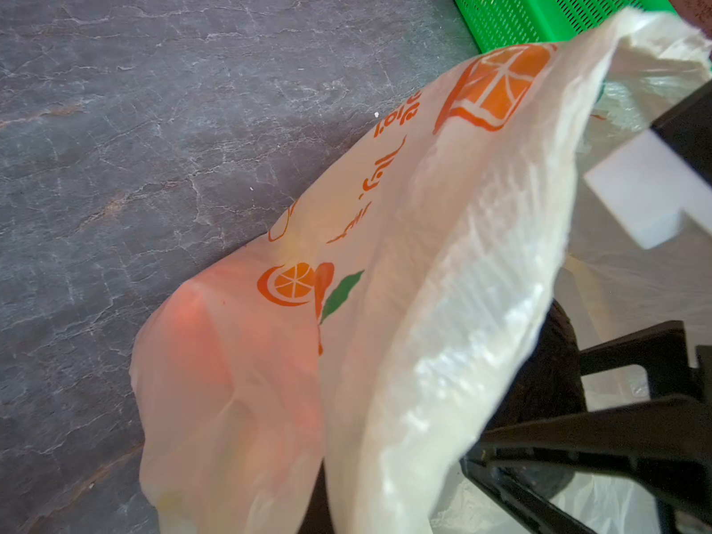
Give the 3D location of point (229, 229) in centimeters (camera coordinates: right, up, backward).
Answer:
(-11.0, 3.0, -25.8)

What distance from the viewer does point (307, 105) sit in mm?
326

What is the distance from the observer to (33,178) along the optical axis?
23.0 cm

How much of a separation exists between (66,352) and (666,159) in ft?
1.040

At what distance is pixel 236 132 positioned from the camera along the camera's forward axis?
0.291m

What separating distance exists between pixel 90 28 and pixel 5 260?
22.9 cm

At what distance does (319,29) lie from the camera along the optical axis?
370 mm

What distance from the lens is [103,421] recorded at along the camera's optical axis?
195mm

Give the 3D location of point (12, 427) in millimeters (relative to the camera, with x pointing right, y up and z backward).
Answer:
(-214, -93, -182)

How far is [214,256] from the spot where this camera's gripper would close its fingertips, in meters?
0.200

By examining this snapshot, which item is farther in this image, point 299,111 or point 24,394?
point 299,111

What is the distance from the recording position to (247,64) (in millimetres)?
322

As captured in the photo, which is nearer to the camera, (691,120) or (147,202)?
(691,120)

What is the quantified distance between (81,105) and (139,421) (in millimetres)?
258

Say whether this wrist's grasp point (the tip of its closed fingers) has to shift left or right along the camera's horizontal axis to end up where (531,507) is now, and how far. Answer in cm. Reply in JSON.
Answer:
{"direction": "right", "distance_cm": 6.7}

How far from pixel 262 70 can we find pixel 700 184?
14.16 inches

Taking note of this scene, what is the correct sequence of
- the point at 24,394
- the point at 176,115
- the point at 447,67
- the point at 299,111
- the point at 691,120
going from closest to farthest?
the point at 691,120, the point at 24,394, the point at 176,115, the point at 299,111, the point at 447,67

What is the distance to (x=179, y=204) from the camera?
254mm

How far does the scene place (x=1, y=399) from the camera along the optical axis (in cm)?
18.5

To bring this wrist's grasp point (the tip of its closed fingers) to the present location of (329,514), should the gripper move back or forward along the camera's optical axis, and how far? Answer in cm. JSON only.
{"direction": "back", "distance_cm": 3.5}

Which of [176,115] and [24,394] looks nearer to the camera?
[24,394]

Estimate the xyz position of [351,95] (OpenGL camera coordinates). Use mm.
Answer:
(-5, 187, -348)

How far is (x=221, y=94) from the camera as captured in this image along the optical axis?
11.85 inches

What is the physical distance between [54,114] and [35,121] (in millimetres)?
15

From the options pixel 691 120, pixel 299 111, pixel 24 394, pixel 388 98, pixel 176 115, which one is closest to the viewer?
pixel 691 120

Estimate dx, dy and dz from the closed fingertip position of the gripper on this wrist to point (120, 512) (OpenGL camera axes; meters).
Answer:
(-0.142, -0.091, -0.088)

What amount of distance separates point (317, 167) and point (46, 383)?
0.847 feet
